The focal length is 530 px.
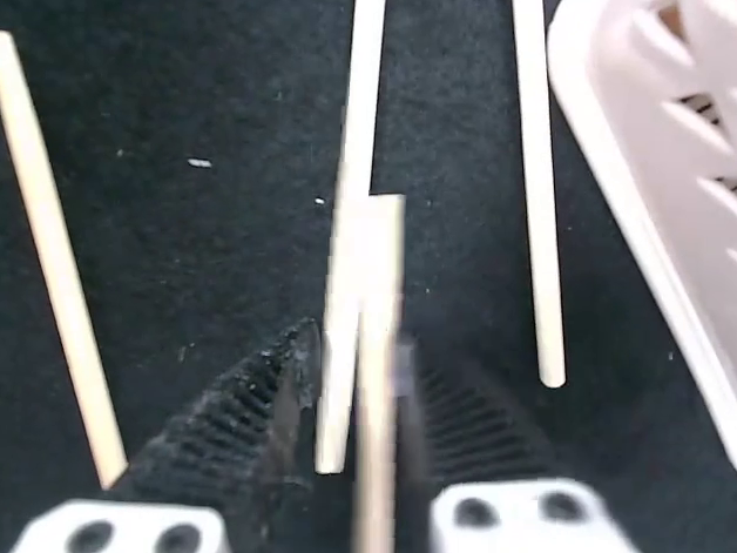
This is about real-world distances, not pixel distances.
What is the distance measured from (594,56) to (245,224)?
0.263ft

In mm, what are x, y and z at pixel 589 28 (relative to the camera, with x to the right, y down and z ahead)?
(46, -52, 112)

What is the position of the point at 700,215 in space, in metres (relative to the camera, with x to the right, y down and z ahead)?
(0.064, -0.012, 0.105)

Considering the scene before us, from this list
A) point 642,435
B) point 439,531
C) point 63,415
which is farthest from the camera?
point 642,435

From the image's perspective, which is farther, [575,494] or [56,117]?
[56,117]

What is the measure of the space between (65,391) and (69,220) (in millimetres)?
37

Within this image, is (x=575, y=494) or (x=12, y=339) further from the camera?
(x=12, y=339)

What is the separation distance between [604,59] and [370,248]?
0.06 metres

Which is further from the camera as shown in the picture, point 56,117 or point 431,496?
point 56,117

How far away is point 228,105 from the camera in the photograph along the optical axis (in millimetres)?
109

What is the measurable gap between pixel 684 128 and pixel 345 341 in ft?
0.26

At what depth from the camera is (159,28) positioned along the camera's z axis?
10.4 cm

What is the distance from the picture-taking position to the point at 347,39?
0.359ft

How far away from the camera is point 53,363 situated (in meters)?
0.11

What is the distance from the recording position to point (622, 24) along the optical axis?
0.329ft

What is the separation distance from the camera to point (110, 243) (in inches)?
4.36

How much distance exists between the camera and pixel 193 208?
0.366 feet

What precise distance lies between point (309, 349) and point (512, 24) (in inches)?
3.24

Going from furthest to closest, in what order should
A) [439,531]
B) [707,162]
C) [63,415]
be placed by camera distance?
1. [63,415]
2. [707,162]
3. [439,531]

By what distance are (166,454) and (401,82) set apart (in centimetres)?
8.5

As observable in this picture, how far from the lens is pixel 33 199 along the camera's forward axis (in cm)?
10.6

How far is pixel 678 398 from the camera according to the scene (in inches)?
5.42

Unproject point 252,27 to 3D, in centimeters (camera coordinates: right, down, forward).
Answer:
(-2.3, -5.0, 10.6)
